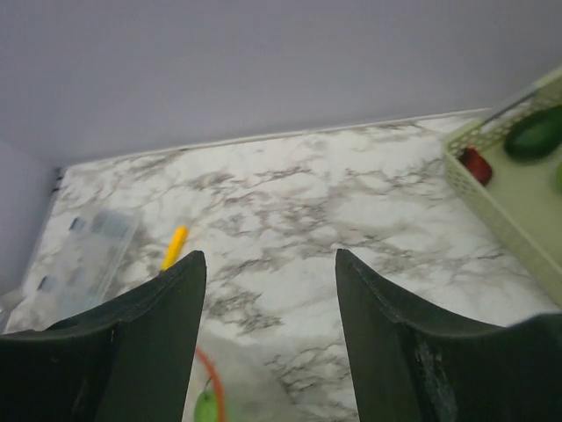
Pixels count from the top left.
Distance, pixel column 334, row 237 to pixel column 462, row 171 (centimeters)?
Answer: 19.7 cm
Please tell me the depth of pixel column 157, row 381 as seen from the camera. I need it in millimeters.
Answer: 90 mm
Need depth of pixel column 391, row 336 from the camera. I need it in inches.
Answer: 2.8 in
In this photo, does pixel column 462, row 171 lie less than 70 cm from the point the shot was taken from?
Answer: Yes
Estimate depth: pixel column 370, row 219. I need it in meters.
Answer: 0.519 m
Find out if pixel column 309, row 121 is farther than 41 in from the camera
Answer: No
